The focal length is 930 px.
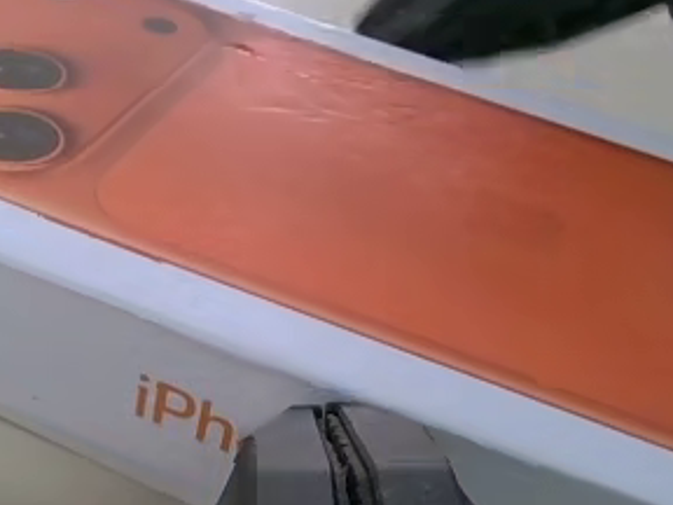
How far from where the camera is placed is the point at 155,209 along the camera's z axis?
124mm

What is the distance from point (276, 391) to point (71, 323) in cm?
2.8

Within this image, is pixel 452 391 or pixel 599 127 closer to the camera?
pixel 452 391

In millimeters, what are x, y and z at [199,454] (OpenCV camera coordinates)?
(-18, 27, 118)

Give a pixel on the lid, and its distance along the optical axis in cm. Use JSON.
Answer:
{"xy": [426, 237], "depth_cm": 13.3}

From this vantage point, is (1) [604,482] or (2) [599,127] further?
(2) [599,127]

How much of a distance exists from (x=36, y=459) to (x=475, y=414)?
0.218 feet

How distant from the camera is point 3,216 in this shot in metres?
0.116

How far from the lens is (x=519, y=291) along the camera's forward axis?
0.127m

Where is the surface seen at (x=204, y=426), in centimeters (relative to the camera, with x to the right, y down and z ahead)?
(-1.7, 2.2, 11.4)

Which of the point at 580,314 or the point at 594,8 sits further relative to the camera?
the point at 594,8

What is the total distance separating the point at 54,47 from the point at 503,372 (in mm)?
97

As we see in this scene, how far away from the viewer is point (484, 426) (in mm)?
103

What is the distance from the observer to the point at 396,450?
0.277 ft

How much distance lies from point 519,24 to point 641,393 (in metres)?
0.110

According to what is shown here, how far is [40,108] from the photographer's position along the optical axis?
141 millimetres

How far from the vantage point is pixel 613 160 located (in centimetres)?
16.6

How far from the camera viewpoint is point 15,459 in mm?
130
